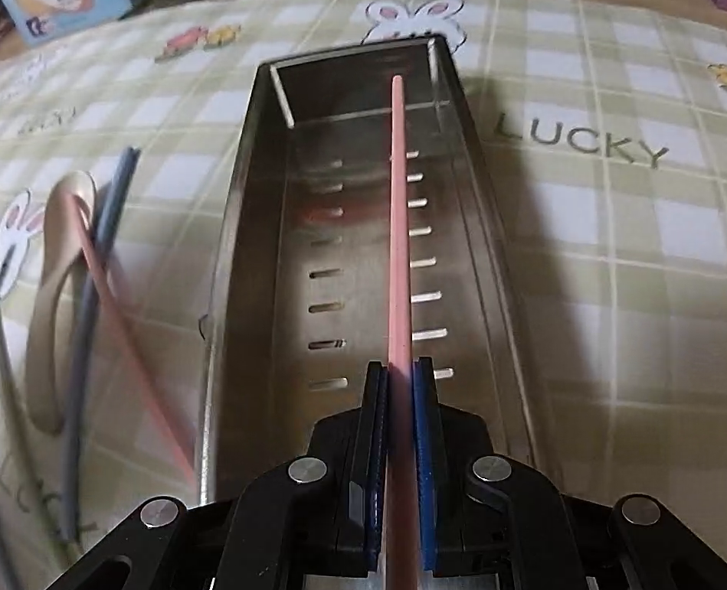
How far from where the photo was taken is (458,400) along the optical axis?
157mm

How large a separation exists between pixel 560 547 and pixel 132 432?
16.7 cm

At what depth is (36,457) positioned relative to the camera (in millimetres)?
170

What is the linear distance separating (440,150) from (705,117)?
0.164m

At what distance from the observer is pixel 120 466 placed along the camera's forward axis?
0.164 m

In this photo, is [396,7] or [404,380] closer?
[404,380]

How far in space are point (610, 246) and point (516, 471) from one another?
13.5cm

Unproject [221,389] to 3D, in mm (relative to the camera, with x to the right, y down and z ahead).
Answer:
(-42, 28, 133)

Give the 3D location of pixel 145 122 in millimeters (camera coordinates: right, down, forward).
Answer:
(-150, -114, 283)

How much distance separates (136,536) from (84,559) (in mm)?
10

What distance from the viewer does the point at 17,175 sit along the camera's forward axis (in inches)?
11.50

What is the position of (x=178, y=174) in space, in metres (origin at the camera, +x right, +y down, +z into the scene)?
(-0.105, -0.066, 0.245)

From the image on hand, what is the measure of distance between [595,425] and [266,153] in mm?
173

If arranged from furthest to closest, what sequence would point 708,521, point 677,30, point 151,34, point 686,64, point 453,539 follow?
1. point 151,34
2. point 677,30
3. point 686,64
4. point 708,521
5. point 453,539

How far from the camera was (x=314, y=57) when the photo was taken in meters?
0.216

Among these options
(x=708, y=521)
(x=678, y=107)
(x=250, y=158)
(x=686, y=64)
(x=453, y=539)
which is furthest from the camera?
(x=686, y=64)

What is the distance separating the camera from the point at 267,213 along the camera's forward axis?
0.192m

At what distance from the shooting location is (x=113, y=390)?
7.15 inches

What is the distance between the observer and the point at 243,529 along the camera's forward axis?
0.066 m

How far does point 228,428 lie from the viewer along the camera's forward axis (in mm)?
131

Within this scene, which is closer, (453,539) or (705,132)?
(453,539)

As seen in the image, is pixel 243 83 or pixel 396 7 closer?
pixel 243 83

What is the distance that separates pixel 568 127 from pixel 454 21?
0.440 ft
